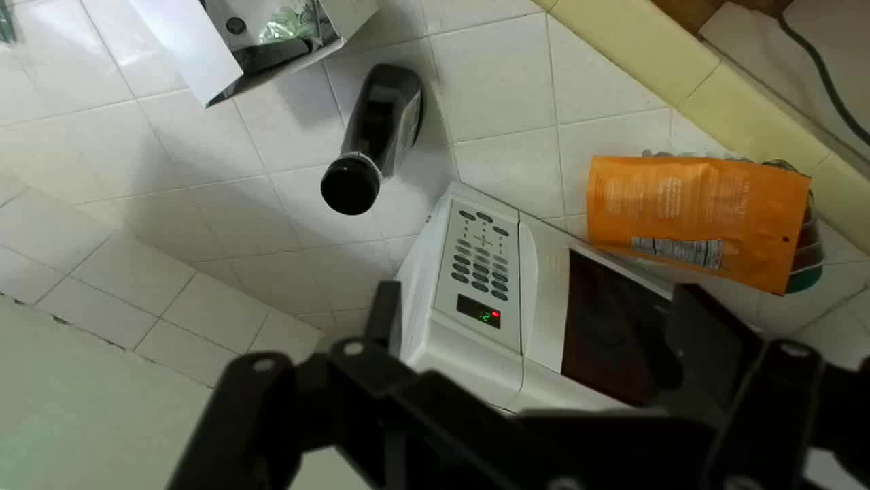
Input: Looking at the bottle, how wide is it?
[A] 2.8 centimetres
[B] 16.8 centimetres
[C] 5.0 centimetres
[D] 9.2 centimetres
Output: C
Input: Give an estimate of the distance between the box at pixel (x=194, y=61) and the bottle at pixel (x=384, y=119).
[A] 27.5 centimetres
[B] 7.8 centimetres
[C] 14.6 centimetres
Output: C
